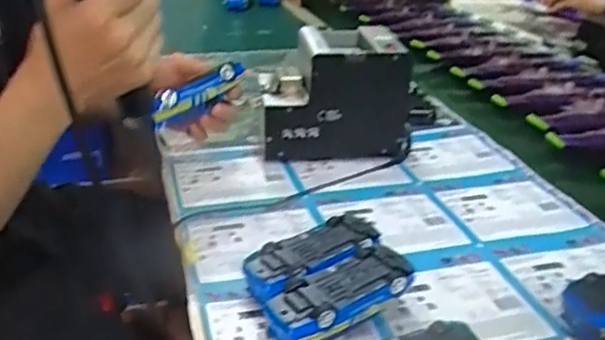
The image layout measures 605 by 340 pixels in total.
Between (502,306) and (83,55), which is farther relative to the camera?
(502,306)

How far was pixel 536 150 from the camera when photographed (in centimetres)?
92.5

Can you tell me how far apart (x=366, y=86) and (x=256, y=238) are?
0.255 metres

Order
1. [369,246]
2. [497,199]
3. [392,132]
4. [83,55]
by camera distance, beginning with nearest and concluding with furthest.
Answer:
[83,55] < [369,246] < [497,199] < [392,132]

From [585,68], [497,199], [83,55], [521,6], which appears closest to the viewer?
[83,55]

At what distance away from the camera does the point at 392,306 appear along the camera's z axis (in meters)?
0.543

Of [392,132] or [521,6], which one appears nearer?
[392,132]

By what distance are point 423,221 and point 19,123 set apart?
0.421 meters

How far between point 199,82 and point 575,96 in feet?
2.171

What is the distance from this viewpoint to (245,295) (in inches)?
21.76

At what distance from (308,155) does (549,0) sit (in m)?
1.328

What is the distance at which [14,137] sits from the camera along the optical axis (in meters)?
0.501

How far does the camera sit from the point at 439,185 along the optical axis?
0.767 m

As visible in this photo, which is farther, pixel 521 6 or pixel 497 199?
pixel 521 6

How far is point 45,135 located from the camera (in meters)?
0.508

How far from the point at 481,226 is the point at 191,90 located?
366 mm

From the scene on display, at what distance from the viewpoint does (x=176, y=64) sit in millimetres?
785

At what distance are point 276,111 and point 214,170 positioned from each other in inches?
4.28

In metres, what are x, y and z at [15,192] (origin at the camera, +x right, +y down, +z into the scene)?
(-0.258, 0.020, 0.551)

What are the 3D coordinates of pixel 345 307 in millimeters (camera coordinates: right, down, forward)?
(35, 110, 493)

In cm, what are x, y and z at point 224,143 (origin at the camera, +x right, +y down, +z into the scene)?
(-10.8, -3.6, 84.5)

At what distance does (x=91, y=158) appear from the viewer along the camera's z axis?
2.263 metres

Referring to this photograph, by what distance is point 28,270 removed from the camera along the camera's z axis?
0.819m
